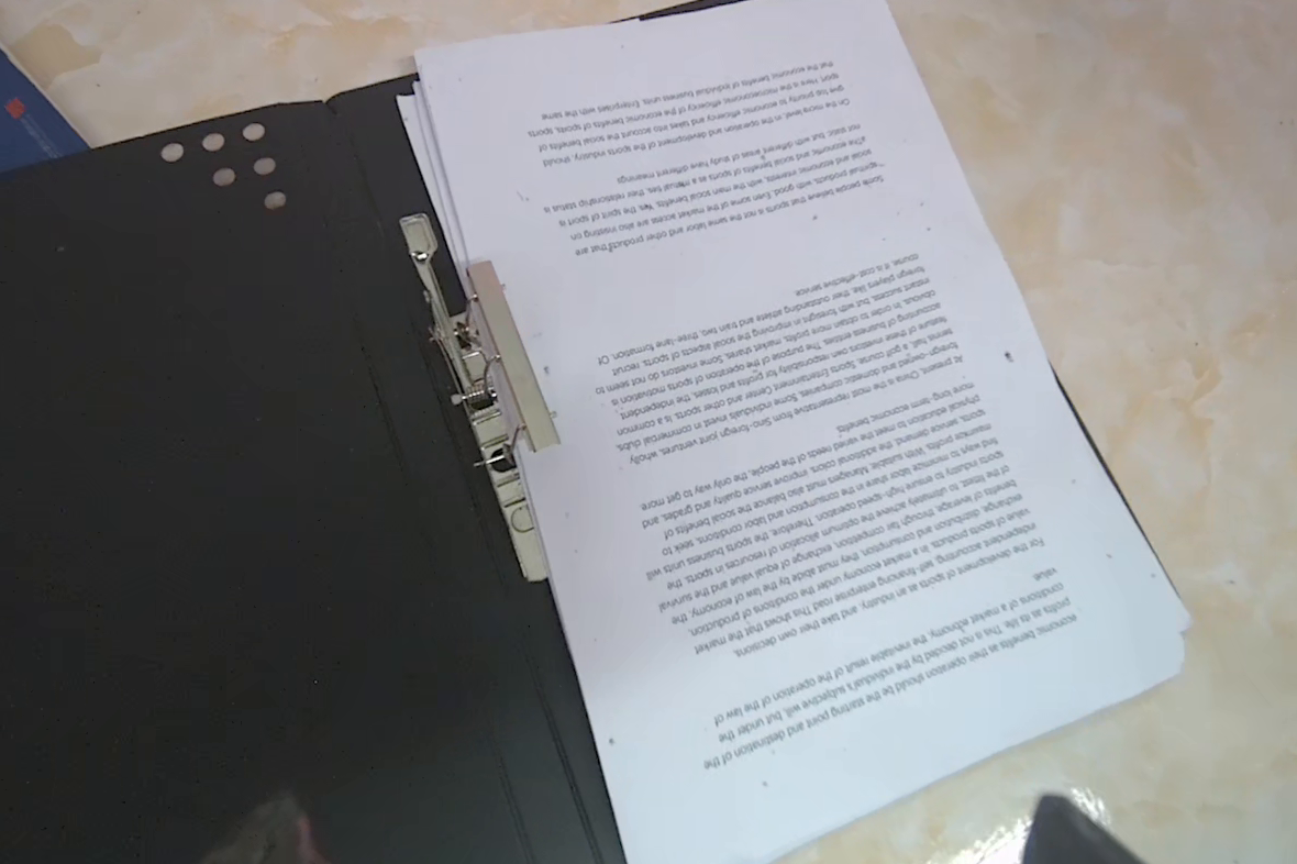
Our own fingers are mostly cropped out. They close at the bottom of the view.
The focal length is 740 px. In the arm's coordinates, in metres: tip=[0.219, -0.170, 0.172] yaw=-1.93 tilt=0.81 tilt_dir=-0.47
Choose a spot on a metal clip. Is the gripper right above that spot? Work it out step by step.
Metal clip: at (475, 373)
Where the gripper would land: (600, 752)
Gap right in the picture ≈ -0.050 m
Gap up in the picture ≈ 0.123 m
Picture right, in the arm's axes = (cos(yaw), sin(yaw)) = (cos(-1.93), sin(-1.93)) = (-0.352, -0.936)
Picture up, in the arm's axes = (-sin(yaw), cos(yaw)) = (0.936, -0.352)
Move = gap right × picture right + gap up × picture up = -0.050 × (-0.352, -0.936) + 0.123 × (0.936, -0.352) = (0.133, 0.004) m
Goal = tip + move = (0.219, -0.170) + (0.133, 0.004) = (0.352, -0.166) m
Distance to move = √(0.133² + 0.004²) = 0.133 m
Lined up (within 0.02 m)? 0.133 ≥ 0.02, so no
